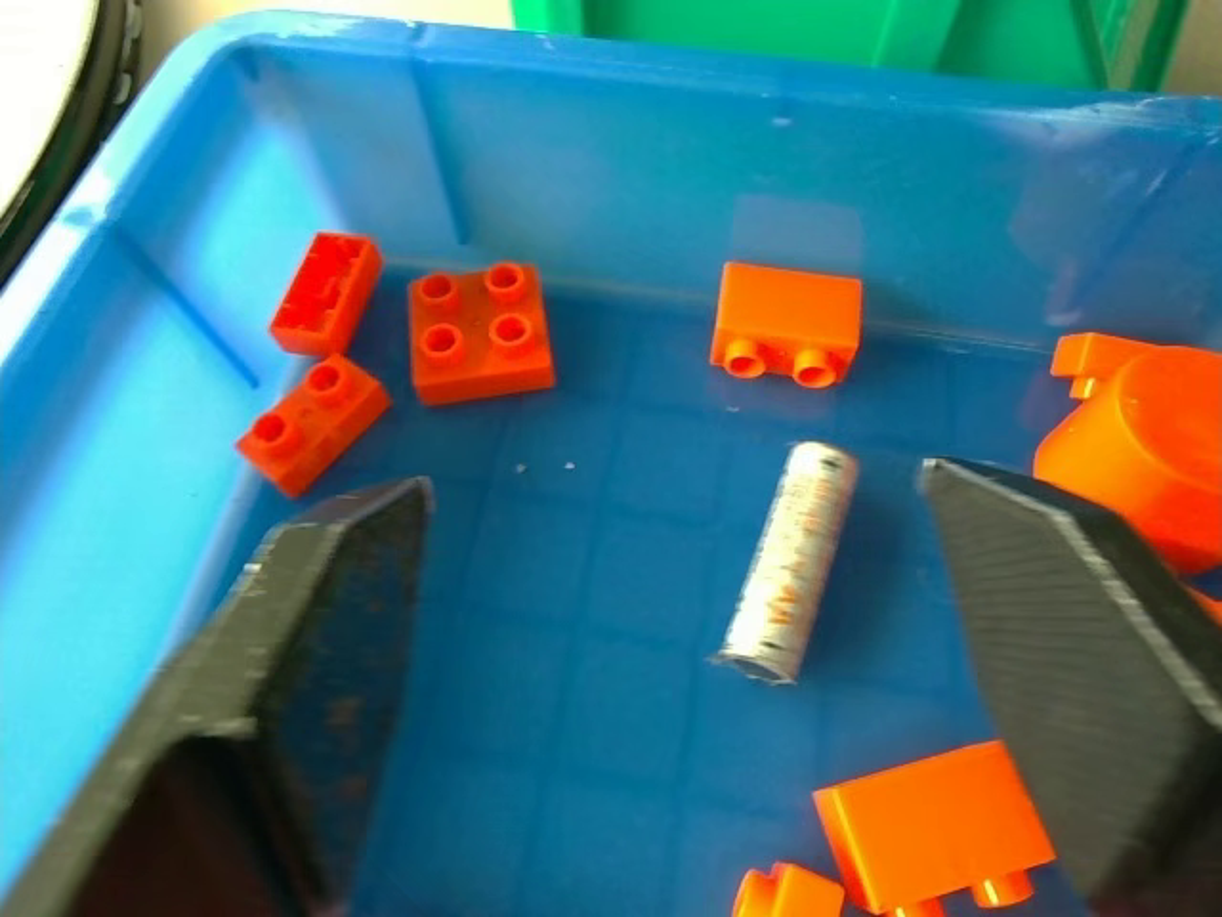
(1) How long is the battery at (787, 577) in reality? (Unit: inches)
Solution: 2.0 inches
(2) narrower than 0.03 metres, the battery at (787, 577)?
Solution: Yes
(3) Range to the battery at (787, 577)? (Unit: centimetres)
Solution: 14.6 centimetres
